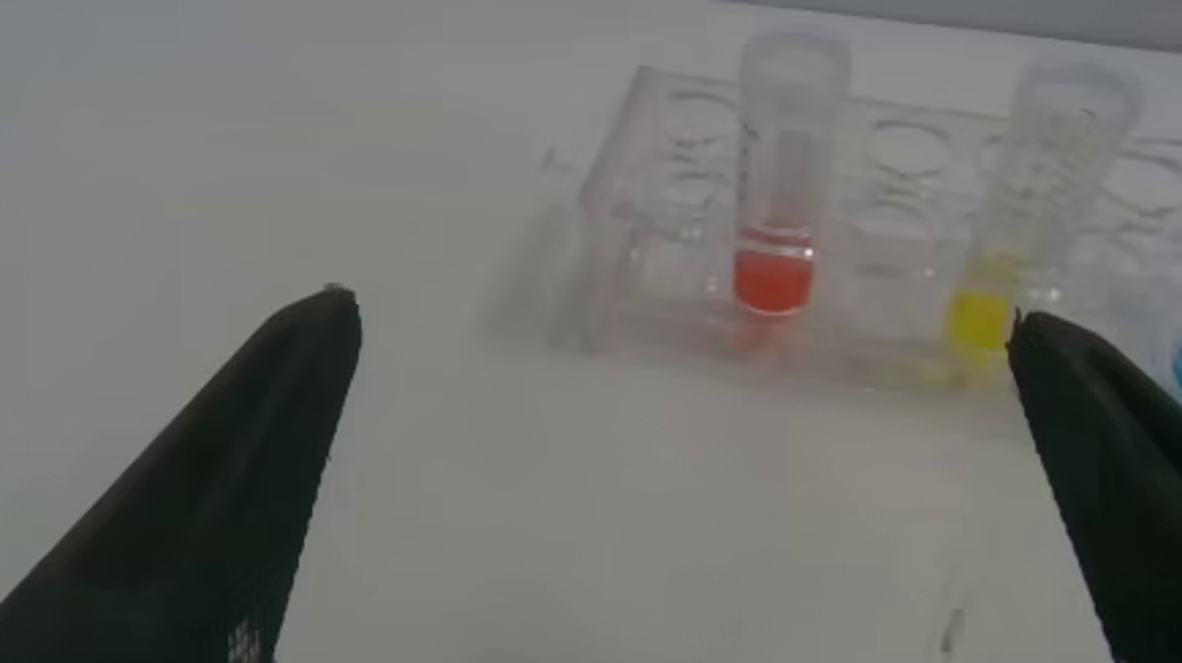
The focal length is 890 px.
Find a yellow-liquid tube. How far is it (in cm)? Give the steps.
Location: (1025, 224)
Opposite edges: (985, 200), (1073, 244)
Span in the image = √((1073 - 985)² + (244 - 200)²) = 98 px
Actual span ≈ 2.8 cm
Depth = focal length × actual span / span in the image = 890 × 2.8 / 98 = 25.4 cm
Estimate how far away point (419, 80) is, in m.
0.45
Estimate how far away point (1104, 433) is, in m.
0.10
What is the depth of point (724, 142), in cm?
35.6
